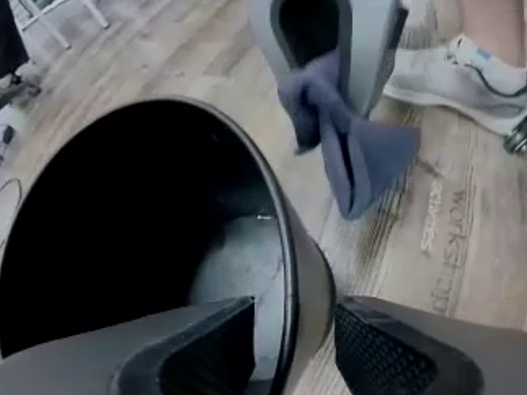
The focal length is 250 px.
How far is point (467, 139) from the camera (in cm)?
35.6
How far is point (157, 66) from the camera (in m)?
0.641
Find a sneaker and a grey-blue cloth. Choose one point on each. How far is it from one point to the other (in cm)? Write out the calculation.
Sneaker: pixel (439, 75), depth: about 34.7 cm
Grey-blue cloth: pixel (366, 154), depth: about 14.5 cm
Offset across the image: about 24.3 cm
Depth offset = 34.7 - 14.5 = 20.2 cm
Distance = sqrt(offset across the image^2 + depth offset^2) = sqrt(24.3^2 + 20.2^2) = 31.6 cm
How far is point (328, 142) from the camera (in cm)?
15.4
